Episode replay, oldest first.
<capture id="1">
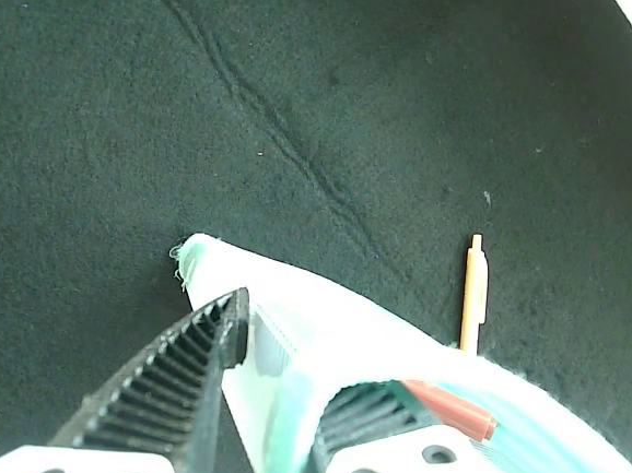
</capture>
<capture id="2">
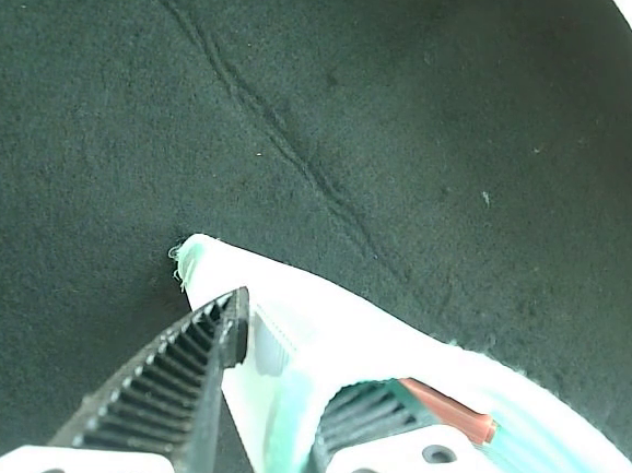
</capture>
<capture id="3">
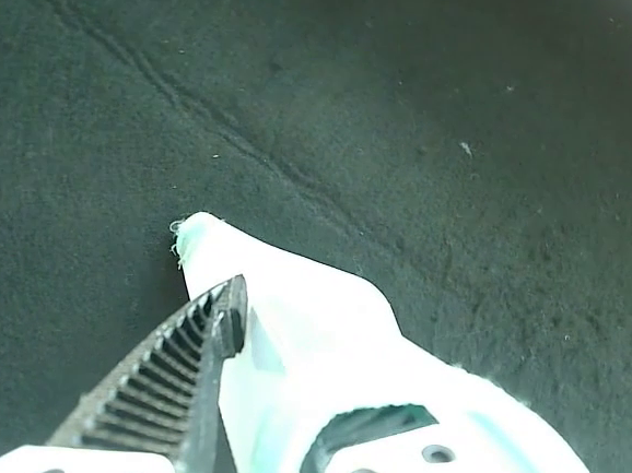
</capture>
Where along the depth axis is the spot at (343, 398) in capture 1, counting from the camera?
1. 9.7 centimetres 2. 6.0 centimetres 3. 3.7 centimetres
1
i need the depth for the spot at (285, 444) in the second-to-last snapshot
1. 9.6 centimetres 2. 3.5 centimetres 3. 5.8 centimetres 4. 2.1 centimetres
1
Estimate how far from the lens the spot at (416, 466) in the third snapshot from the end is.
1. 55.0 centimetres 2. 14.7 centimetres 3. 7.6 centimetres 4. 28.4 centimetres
3
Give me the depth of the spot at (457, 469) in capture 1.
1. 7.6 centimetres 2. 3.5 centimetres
1
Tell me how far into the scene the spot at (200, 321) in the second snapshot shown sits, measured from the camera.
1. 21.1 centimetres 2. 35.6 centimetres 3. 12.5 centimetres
3
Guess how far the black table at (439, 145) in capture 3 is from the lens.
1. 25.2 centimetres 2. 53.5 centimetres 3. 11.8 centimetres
1
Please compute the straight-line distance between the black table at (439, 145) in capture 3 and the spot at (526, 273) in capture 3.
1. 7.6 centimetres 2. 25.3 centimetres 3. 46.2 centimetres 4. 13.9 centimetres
1
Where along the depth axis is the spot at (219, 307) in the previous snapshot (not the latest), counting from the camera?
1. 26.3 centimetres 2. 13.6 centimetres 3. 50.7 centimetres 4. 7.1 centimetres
2
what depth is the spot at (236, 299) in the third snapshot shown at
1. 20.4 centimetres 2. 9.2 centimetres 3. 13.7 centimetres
3
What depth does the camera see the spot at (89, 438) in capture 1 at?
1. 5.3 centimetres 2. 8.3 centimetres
2
